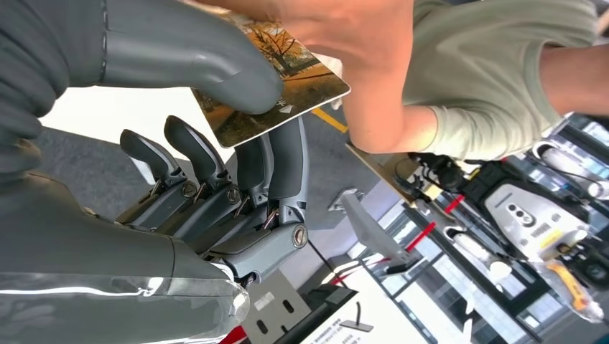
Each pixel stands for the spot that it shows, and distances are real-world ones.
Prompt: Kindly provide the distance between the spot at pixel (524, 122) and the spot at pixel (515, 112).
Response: 23 millimetres

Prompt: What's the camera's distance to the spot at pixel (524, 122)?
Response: 515 millimetres

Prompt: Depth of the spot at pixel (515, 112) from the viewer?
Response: 512 millimetres

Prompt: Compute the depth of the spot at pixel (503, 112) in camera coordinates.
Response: 513 millimetres

